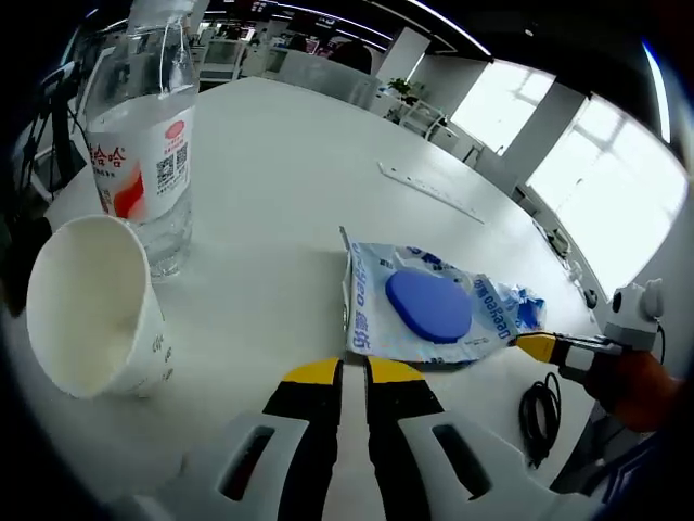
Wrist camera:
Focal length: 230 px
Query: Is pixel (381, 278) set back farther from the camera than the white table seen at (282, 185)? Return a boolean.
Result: False
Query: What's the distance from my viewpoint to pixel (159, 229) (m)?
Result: 0.087
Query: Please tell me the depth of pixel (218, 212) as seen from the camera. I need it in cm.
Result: 17.5
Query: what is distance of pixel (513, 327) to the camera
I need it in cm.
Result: 20.8
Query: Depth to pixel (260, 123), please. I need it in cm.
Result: 32.7
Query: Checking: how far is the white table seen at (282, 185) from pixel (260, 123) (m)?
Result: 0.199
